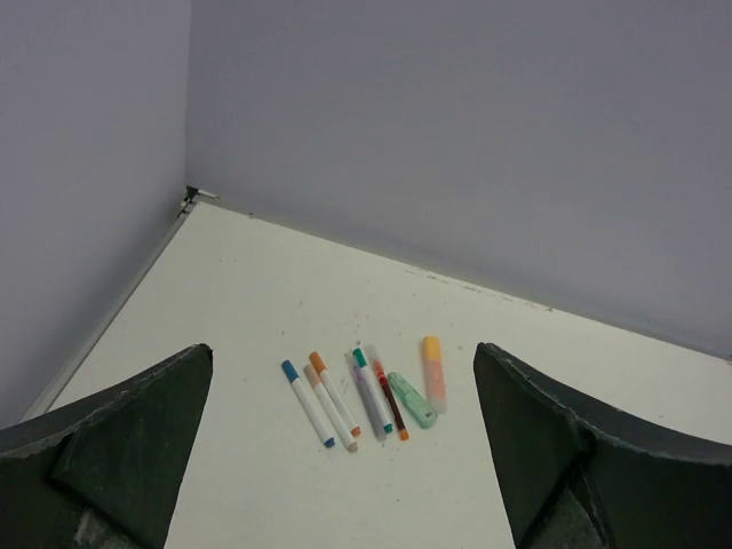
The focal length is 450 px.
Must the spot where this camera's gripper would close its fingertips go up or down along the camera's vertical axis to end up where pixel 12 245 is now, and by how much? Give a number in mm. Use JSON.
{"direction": "up", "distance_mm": 53}

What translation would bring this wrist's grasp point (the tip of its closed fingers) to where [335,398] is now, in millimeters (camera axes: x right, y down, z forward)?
(-39, 126, 410)

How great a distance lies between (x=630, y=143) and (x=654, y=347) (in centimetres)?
40.9

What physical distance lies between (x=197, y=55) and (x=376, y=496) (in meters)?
0.626

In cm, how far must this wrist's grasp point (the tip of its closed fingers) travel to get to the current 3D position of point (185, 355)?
5.0

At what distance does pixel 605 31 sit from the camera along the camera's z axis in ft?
1.820

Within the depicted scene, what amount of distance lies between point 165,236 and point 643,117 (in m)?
0.745

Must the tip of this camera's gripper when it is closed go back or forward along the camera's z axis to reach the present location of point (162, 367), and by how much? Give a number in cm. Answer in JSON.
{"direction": "back", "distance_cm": 3.1}

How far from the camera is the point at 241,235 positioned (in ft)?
2.377

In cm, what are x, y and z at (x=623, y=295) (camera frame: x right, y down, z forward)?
(47.8, 3.3, 84.4)

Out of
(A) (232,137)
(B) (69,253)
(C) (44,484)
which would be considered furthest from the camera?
(A) (232,137)

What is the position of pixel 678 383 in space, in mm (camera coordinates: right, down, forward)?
(541, 187, 780)

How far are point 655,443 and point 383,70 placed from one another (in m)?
0.628

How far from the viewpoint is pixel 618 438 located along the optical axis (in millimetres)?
74

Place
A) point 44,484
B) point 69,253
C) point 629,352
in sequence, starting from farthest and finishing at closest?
point 629,352
point 69,253
point 44,484

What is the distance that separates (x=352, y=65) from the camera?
0.614 m

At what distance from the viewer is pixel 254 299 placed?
2.091 ft

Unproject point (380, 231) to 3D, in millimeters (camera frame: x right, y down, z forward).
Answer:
(13, -83, 796)

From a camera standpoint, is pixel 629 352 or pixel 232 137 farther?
pixel 629 352

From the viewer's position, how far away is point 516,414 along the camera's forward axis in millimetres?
111

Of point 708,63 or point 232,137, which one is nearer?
point 708,63

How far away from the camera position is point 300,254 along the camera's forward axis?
2.403 feet

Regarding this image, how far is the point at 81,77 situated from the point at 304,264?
38.4cm

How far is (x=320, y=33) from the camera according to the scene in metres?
0.592

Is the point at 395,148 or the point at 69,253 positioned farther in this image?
the point at 395,148

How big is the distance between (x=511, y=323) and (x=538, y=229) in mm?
167

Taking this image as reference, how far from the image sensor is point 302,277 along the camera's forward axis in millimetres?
696
